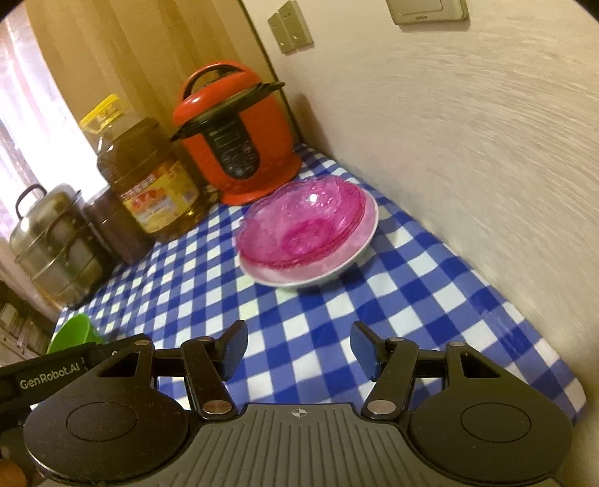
The surface at <121, 118> — depth? No need to be exact. Spell it out.
Answer:
Four hundred fifty millimetres.
How far does the camera sit from the surface at <165, 260>? No need to be exact. Spell it out.
Answer:
Five hundred fifty-three millimetres.
Check whether the distance from the camera to the surface at <400, 54> exceeds 90 millimetres. Yes or no?
Answer:
Yes.
How far is the surface at <400, 178> away from the surface at <165, 260>? No need to be exact. Spell it out.
Answer:
Four hundred eighty-one millimetres.
